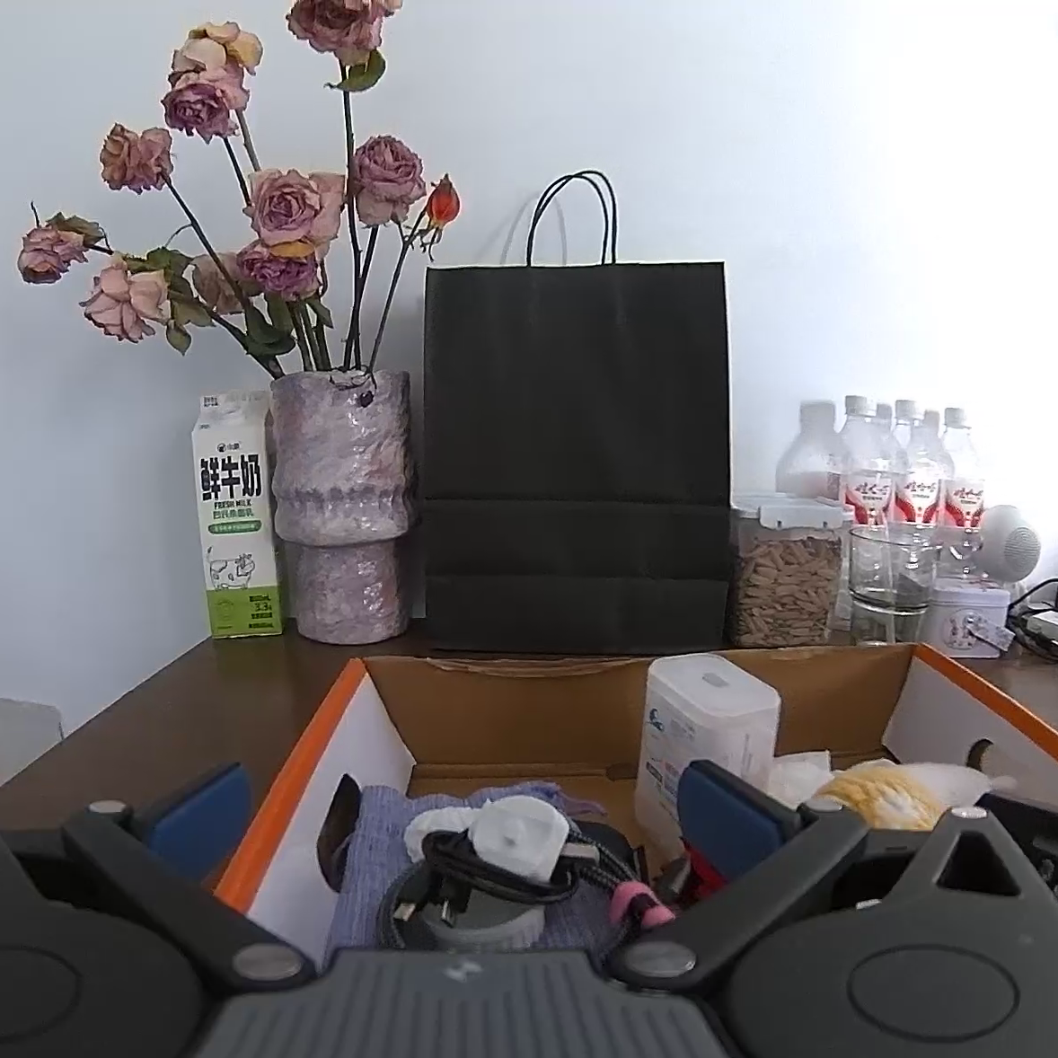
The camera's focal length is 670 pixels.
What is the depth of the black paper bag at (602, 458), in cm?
55.1
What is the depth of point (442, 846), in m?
0.199
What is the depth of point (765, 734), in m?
0.251
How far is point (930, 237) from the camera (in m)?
0.508
